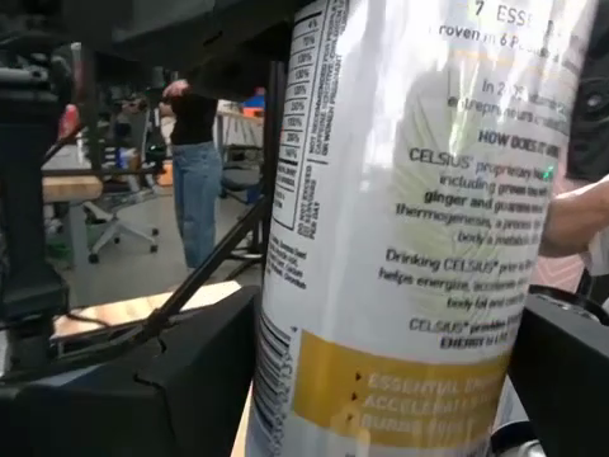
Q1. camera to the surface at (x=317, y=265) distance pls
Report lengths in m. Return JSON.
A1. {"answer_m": 0.078}

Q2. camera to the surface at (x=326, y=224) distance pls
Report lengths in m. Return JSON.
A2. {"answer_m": 0.077}

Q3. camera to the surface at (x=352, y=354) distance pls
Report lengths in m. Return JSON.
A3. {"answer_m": 0.075}

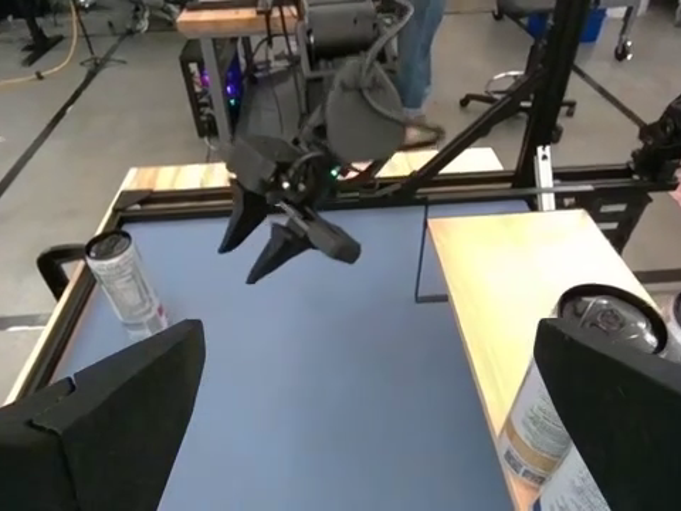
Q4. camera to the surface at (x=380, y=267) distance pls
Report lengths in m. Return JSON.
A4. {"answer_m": 0.749}

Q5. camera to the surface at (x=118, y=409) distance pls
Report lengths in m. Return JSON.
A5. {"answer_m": 0.070}

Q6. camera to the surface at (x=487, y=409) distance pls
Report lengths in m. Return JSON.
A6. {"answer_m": 0.390}

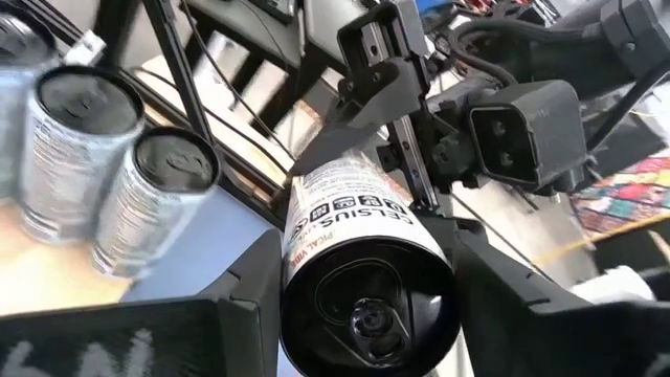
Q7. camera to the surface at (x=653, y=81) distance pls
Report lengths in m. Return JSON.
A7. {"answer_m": 0.183}

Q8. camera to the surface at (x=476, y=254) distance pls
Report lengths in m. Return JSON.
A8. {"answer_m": 0.084}

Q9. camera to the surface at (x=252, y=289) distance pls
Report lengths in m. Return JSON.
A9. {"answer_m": 0.068}

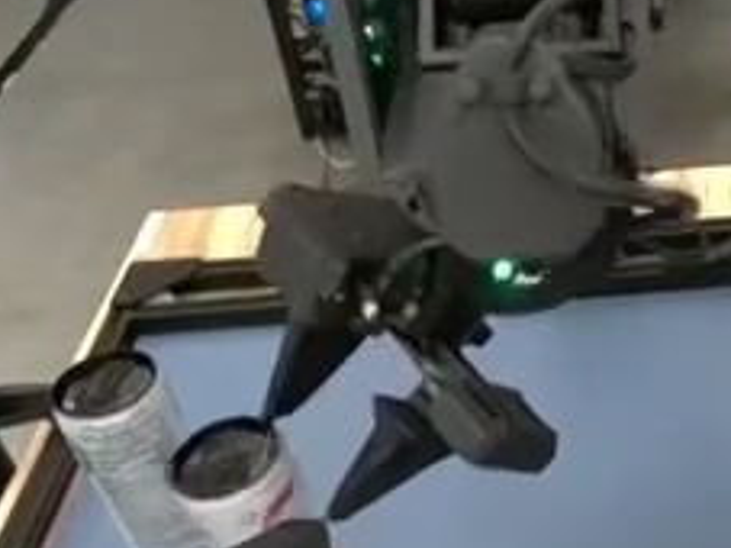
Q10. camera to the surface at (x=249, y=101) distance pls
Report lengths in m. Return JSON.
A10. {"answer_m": 3.033}

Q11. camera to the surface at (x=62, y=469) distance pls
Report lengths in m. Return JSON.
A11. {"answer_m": 0.830}

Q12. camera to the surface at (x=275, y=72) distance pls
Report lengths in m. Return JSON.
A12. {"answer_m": 3.158}

